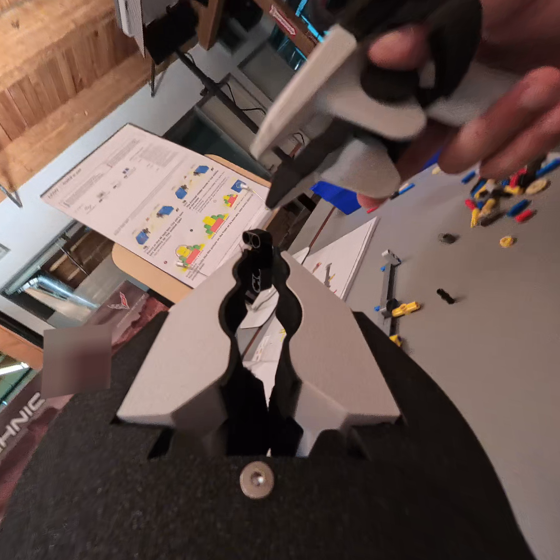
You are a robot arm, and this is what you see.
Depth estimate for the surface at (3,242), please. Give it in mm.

3002

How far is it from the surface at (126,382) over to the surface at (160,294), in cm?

48.1

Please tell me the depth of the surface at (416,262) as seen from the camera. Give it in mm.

304

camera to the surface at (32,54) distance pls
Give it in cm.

234.0

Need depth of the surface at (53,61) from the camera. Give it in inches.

116.0

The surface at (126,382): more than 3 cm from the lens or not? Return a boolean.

True

